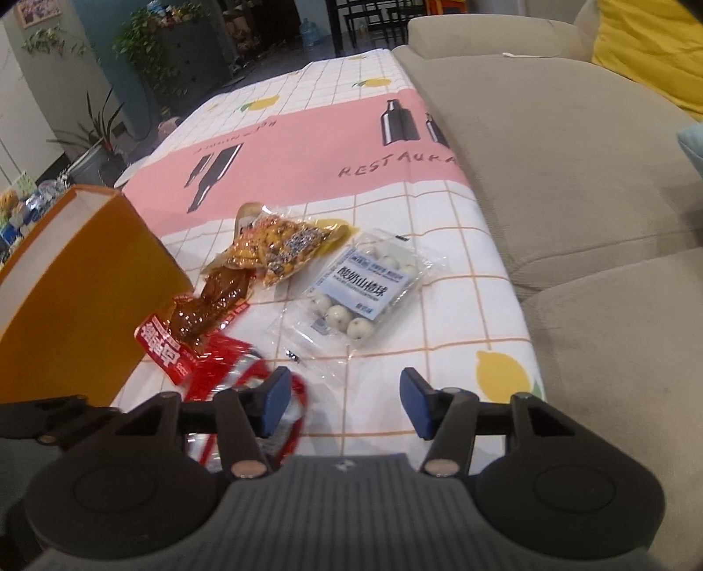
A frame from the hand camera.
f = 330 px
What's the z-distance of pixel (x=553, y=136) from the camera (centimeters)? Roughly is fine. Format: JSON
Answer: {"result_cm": 31}
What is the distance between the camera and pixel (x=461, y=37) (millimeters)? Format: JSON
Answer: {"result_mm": 642}
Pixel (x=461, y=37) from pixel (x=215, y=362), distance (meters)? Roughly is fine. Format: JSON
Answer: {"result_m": 0.95}
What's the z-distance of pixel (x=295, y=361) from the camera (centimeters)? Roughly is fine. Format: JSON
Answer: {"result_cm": 21}
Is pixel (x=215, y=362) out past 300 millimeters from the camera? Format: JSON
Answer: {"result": false}
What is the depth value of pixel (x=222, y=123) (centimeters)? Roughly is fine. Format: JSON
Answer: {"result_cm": 60}
